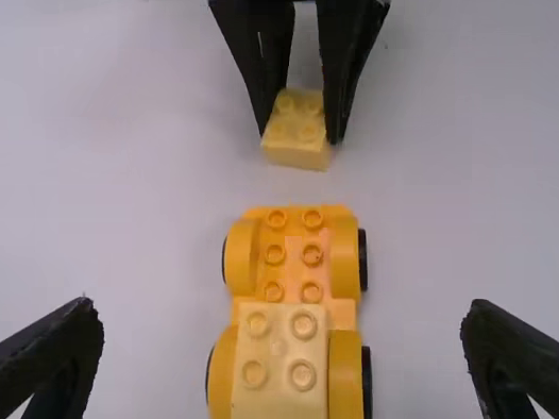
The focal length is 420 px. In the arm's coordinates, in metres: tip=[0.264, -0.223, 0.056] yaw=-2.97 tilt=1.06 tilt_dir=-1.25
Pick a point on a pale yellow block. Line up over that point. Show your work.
Pale yellow block: pixel (281, 354)
Spot straight below the gripper: (318, 360)
Error right in the image: about -0.012 m
Error up in the image: about 0.002 m
Image right, in the arm's axes = (cos(yaw), sin(yaw)) = (cos(-2.97), sin(-2.97)) = (-0.985, -0.171)
Image up, in the arm's axes = (-sin(yaw), cos(yaw)) = (0.171, -0.985)
Move = error right * image right + error up * image up = -0.012 * (-0.985, -0.171) + 0.002 * (0.171, -0.985) = (0.012, 0.000) m
New position = tip + move = (0.264, -0.223) + (0.012, 0.000) = (0.276, -0.223) m
Distance to move = sqrt(0.012^2 + 0.000^2) = 0.012 m
Already lined up (within 0.02 m)? 0.012 < 0.02, so yes
